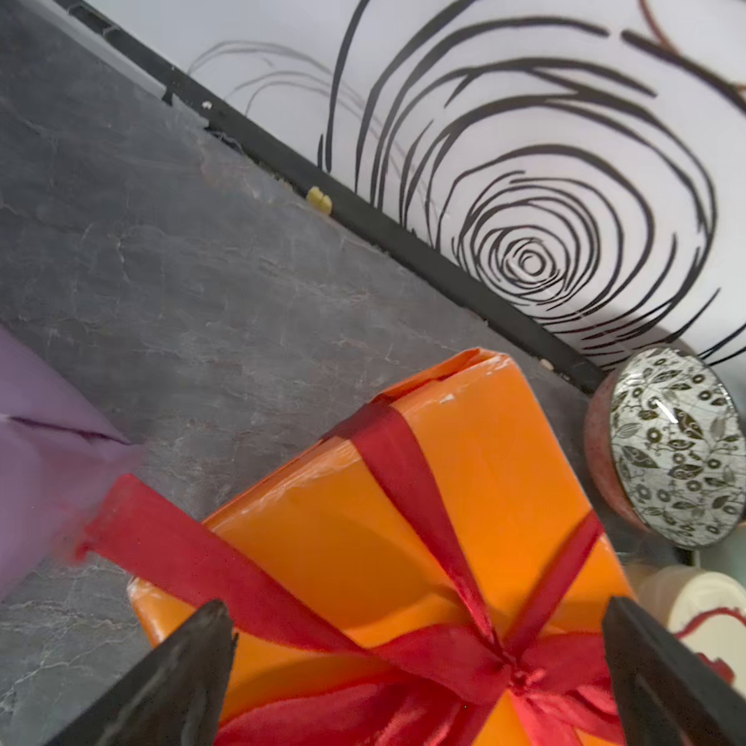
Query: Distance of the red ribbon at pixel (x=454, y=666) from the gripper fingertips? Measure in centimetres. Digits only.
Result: 4
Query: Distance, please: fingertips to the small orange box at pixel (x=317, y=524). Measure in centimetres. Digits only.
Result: 4
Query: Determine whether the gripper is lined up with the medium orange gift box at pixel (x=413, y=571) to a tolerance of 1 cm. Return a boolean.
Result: false
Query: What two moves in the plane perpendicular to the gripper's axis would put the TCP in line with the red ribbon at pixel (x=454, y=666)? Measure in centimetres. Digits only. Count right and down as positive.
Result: (1, 4)
